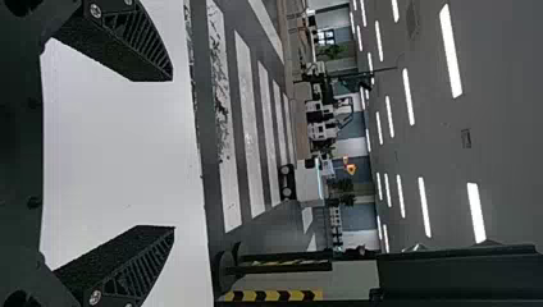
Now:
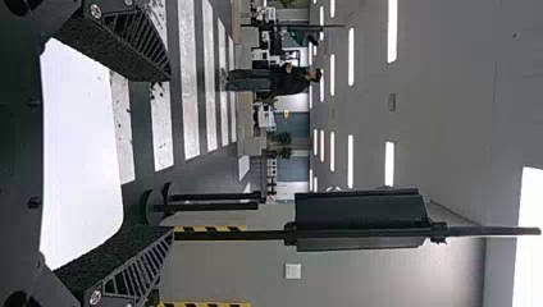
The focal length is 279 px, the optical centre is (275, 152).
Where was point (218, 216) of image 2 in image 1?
[289, 278]
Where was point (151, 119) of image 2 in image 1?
[220, 181]
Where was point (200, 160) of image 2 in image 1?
[266, 216]
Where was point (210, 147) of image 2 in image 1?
[274, 202]
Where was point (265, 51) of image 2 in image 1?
[318, 102]
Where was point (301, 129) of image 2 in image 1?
[362, 174]
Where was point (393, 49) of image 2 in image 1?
[457, 83]
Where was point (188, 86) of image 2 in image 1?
[251, 146]
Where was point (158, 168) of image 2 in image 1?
[228, 229]
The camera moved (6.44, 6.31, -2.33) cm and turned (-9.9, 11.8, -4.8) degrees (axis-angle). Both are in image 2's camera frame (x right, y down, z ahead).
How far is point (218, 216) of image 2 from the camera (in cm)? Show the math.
Same point in image 1: (289, 278)
Lens distortion: small
Without the rotation = (289, 278) rotated by (9.9, -11.8, 4.8) degrees = (224, 223)
Parallax in y = 223 - 216 = 7 px, too small to triangulate
Depth by eye ≈ 256.3 cm
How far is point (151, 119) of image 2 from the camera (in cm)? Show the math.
Same point in image 1: (220, 181)
Lens distortion: small
Without the rotation = (220, 181) rotated by (9.9, -11.8, 4.8) degrees = (157, 125)
Parallax in x = 157 - 151 = 6 px, too small to triangulate
Depth by eye ≈ 235.4 cm
